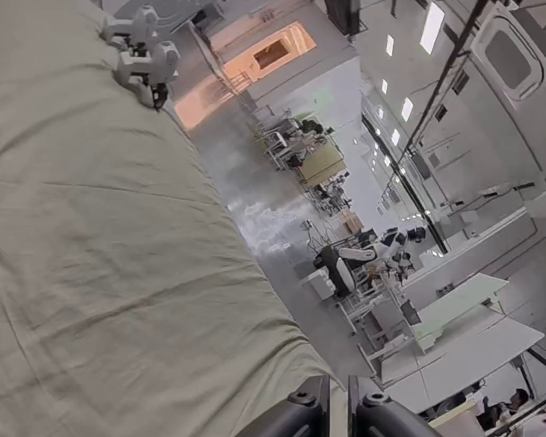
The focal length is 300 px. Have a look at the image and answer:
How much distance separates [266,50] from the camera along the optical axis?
7.005 metres

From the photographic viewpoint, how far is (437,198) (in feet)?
22.495

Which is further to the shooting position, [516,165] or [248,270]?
[516,165]

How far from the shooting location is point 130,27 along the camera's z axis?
0.841m

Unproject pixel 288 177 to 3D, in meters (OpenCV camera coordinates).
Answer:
(0.315, -0.850, 6.276)

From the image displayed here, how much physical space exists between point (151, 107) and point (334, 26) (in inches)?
285.46

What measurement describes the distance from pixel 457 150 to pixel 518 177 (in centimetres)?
190.7

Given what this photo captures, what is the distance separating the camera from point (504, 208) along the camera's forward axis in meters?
5.448

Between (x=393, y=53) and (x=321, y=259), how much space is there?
18.719 ft

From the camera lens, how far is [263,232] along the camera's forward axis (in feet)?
10.160

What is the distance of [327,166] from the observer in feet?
23.007

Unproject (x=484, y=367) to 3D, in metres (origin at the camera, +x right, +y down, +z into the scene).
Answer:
(1.788, 1.276, 1.916)

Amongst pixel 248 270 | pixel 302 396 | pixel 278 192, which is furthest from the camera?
pixel 278 192

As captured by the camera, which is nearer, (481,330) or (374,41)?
(481,330)

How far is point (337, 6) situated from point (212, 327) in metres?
7.453

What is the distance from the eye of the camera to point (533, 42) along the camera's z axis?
182.4 cm

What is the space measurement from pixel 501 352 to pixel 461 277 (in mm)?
3344

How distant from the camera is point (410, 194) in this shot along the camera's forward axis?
275.98 inches

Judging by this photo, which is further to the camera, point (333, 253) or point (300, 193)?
point (300, 193)

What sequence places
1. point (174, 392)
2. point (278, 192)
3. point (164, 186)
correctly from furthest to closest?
point (278, 192) → point (164, 186) → point (174, 392)

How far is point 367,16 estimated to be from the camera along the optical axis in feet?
19.976

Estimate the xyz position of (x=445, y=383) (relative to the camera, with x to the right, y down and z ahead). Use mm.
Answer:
(1535, 1510, 2145)

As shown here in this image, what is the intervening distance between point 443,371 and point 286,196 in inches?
140.89
